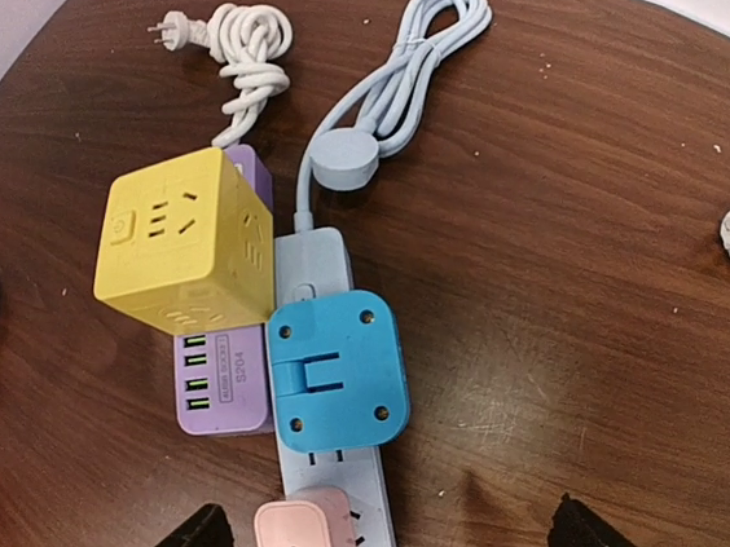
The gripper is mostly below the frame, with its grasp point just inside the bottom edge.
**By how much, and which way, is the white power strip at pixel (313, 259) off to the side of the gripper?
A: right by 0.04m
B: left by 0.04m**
B: left by 0.04m

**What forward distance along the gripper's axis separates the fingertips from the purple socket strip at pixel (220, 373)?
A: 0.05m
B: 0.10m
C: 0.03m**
B: 0.10m

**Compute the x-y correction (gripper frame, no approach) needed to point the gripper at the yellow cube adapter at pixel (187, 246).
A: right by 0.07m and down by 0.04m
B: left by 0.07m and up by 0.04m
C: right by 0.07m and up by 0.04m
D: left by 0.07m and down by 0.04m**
B: left by 0.07m and up by 0.04m

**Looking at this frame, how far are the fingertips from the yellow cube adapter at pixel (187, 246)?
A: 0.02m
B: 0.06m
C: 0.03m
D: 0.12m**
D: 0.12m

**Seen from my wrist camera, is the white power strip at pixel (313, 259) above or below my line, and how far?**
up by 0.02m

